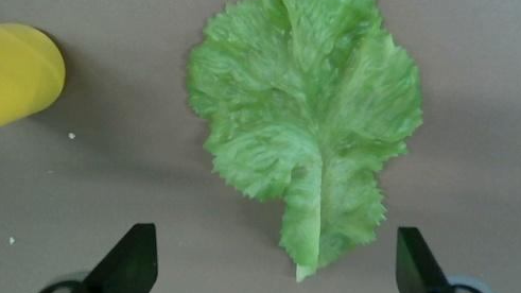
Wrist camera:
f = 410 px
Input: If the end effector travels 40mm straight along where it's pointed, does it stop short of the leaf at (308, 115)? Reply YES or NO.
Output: YES
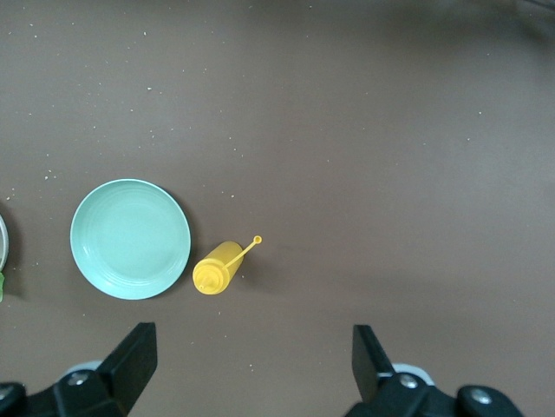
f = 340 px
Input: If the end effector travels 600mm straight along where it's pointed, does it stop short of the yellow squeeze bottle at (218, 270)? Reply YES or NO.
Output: NO
